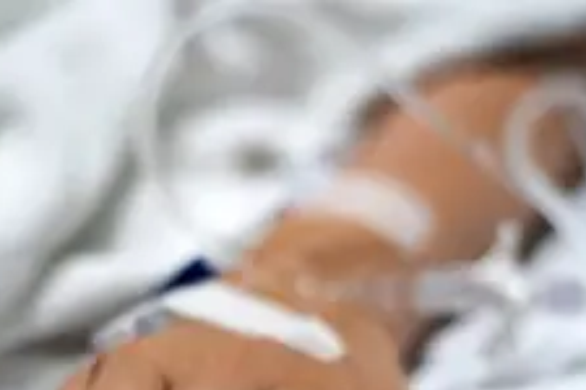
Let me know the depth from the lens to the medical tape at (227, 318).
Around 47.3cm.
